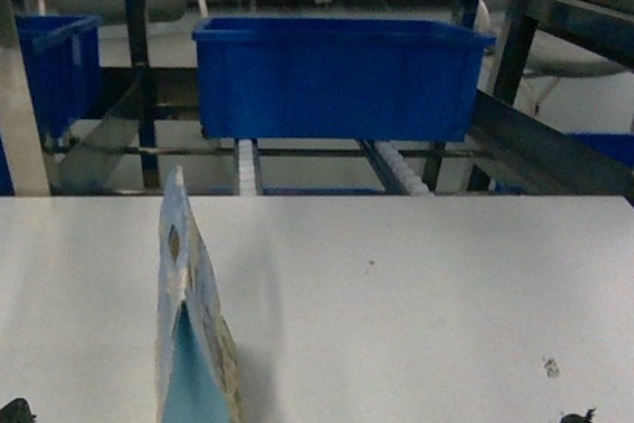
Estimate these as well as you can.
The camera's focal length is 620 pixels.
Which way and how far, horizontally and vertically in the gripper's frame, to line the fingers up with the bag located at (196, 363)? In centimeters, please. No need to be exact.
Move 3 cm left and 12 cm down.

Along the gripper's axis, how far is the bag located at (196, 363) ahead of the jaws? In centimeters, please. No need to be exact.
Around 18 cm to go.

